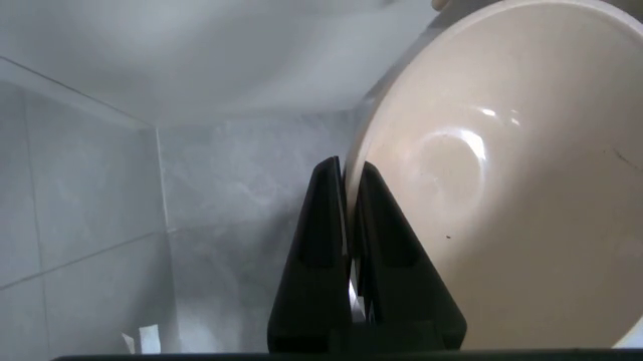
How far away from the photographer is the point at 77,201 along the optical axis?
0.456 m

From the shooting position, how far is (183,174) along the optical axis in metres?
0.768

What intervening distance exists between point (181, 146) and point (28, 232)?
1.364ft

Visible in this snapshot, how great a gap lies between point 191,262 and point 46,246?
0.413 m

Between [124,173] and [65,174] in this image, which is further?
[124,173]

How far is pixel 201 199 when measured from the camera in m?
0.779

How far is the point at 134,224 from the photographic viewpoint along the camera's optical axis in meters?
0.612

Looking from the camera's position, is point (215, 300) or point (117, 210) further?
point (215, 300)

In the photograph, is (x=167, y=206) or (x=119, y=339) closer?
(x=119, y=339)

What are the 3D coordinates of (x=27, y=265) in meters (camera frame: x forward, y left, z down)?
(0.365, 0.329, 0.091)

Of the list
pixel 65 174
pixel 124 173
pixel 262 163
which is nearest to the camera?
pixel 65 174

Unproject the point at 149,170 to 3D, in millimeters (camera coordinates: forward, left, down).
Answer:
(694, 364, -28)

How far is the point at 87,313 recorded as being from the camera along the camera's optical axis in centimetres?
46.5

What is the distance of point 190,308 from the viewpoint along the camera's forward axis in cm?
79.0

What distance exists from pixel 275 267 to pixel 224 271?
126 millimetres

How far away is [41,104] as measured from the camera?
0.401m

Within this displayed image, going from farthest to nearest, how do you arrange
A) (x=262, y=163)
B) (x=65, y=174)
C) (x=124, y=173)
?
(x=262, y=163)
(x=124, y=173)
(x=65, y=174)

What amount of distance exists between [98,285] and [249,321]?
38.3 cm

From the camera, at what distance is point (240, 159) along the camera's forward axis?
781 millimetres

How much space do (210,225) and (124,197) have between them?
0.773 feet

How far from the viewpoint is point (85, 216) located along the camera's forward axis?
18.55 inches

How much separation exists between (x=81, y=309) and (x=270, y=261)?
0.401m

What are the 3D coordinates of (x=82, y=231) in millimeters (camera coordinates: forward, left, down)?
(464, 339, 67)
